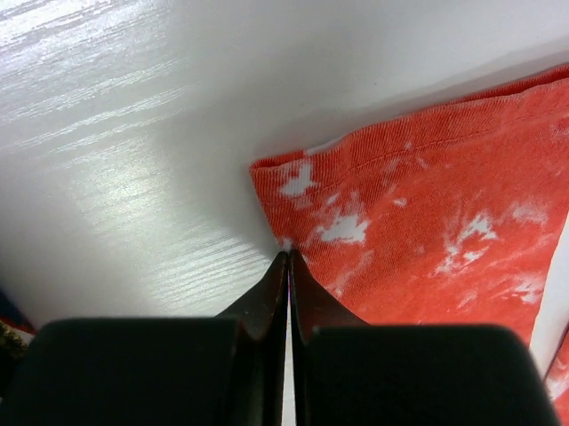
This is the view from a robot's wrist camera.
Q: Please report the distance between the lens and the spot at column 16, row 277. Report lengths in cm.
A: 12.2cm
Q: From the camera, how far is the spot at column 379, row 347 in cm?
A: 3.2cm
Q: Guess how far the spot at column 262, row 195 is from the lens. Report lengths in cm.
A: 12.5cm
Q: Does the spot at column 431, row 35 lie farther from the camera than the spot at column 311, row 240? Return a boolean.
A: false
